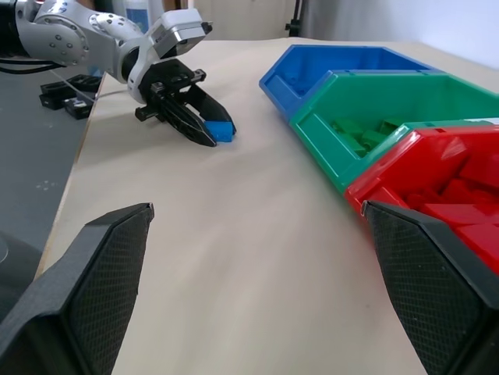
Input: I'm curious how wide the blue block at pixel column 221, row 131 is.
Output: Roughly 0.025 m.
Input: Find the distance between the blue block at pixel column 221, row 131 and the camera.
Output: Approximately 0.331 m.
